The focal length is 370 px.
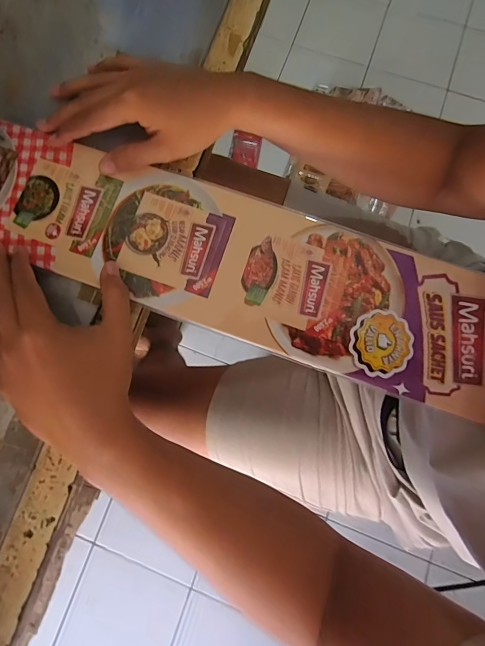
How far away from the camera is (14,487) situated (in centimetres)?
31.3

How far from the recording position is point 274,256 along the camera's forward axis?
32.8 cm

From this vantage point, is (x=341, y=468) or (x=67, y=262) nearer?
(x=67, y=262)

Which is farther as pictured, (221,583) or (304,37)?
(304,37)

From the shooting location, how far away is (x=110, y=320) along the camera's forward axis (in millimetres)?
295

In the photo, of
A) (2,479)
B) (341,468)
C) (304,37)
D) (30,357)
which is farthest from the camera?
(304,37)

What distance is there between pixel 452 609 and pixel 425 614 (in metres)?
0.021

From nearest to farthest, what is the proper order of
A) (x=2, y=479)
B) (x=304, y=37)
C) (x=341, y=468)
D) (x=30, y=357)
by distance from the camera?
(x=30, y=357)
(x=2, y=479)
(x=341, y=468)
(x=304, y=37)

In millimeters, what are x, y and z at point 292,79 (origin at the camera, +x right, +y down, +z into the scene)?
(205, -1000, 1368)

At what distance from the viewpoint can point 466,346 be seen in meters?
0.338

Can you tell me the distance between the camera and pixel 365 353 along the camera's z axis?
33.1 centimetres

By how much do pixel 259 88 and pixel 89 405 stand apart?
0.301 metres

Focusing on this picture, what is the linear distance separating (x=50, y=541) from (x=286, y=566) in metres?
0.189

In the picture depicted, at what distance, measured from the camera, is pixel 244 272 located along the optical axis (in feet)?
1.069

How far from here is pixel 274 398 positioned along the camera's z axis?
560 millimetres

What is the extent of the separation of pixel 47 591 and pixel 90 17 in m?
1.438

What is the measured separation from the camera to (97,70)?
0.315 metres

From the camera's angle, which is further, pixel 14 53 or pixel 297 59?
pixel 297 59

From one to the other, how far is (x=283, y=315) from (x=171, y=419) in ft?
1.095

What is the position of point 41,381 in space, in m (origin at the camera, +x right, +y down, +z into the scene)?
(-0.148, 0.039, 0.275)

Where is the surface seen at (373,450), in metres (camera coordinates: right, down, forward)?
(0.158, 0.146, 0.498)

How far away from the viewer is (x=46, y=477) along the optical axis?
31.7cm

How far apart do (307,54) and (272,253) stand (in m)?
1.418
